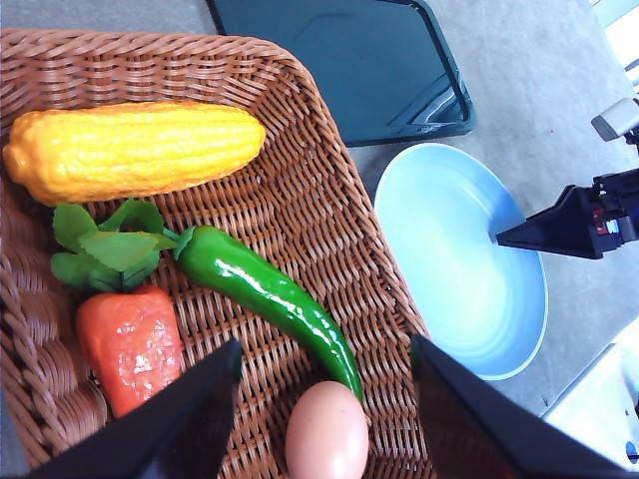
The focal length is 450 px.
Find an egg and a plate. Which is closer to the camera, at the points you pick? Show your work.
Egg: at (326, 431), depth ≈ 23.0 cm
Plate: at (442, 205), depth ≈ 41.9 cm
Comparison: 23.0 < 41.9
Answer: egg
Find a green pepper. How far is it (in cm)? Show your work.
Location: (225, 266)
Edge pixels: (182, 236), (353, 359)
Size in pixels = sqrt((353 - 182)^2 + (359 - 236)^2) = 211 px
Actual size ≈ 12.2 cm
Distance from the camera = focal length * actual size / size in pixels = 450 * 12.2 / 211 = 26.0 cm
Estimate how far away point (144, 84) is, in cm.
24.7
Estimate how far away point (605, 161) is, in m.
0.663
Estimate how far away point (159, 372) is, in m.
0.202
